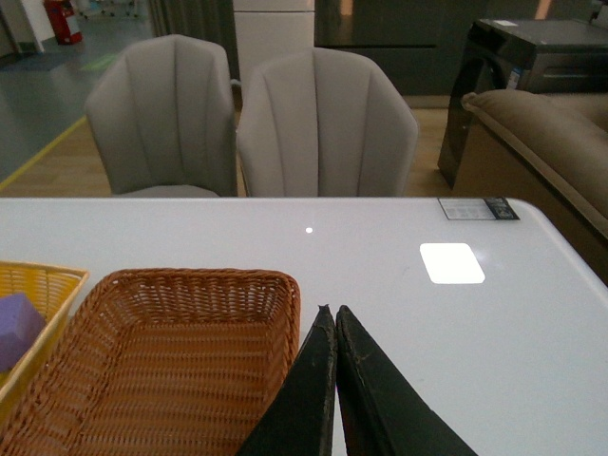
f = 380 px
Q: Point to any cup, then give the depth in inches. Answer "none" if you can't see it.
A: none
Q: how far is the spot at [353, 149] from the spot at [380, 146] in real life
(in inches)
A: 2.8 inches
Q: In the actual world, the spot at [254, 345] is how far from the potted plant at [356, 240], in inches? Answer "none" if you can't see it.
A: none
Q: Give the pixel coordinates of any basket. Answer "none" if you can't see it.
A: [162, 361]
